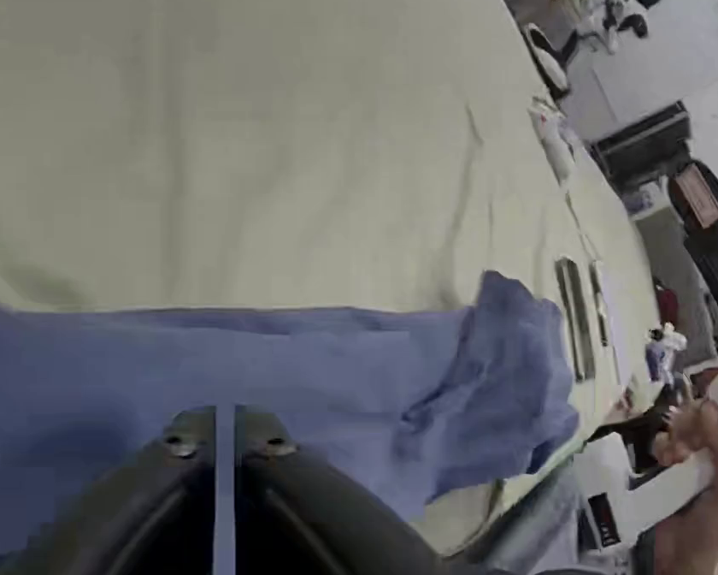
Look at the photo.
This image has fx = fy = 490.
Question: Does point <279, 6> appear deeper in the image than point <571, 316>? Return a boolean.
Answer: False

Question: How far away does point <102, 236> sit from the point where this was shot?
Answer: It's 6.2 in away.

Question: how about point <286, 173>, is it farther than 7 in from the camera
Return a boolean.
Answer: True

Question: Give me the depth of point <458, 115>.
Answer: The depth is 19.6 in.

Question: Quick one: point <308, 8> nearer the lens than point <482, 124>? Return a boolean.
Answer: True

